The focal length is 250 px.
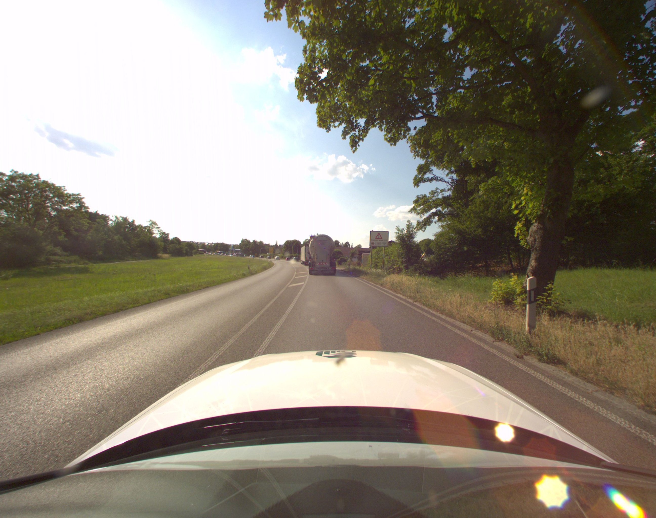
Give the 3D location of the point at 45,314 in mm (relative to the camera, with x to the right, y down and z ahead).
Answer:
(-7569, 1492, 6469)

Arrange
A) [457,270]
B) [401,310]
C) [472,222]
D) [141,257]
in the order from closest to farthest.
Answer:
[401,310], [472,222], [457,270], [141,257]

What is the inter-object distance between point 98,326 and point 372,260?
24.5 metres

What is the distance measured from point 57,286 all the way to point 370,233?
24.1 m

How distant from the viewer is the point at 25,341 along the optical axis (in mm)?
4906

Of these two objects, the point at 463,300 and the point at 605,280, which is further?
the point at 605,280

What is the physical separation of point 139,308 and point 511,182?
1154 centimetres

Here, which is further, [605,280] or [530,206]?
[605,280]

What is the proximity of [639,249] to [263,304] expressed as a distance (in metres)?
35.0

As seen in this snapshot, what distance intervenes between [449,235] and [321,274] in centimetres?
1170

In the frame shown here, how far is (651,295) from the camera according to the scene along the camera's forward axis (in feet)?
21.2

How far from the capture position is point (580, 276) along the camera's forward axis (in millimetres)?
9942

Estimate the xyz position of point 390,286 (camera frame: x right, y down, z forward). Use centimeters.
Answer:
(281, 138, 1194)

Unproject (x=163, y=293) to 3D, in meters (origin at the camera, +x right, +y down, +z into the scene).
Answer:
(-7.47, 1.54, 10.84)

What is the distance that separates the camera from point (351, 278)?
59.7 ft

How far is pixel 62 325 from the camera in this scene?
597 centimetres

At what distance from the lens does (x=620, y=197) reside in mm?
12957

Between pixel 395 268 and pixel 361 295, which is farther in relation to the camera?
pixel 395 268

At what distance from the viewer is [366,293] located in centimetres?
1072

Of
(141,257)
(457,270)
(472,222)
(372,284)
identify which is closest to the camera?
(372,284)

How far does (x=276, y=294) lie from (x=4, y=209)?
51.3 m

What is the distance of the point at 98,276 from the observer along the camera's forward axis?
88.7ft

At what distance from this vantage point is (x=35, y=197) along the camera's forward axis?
33.0 m
